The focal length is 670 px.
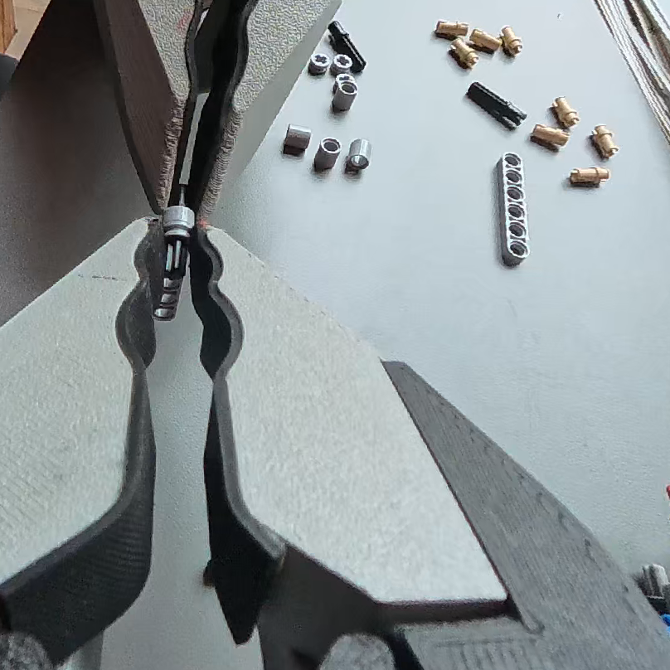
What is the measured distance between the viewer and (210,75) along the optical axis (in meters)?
0.172

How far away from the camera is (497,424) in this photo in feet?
0.679

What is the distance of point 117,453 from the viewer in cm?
7.7

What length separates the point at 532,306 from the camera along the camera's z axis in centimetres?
23.2

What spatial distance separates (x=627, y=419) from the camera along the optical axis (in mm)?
222

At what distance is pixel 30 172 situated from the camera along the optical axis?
0.196 meters

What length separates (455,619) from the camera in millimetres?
70

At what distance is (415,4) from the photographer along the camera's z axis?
29.4 centimetres

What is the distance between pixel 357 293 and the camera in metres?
0.214
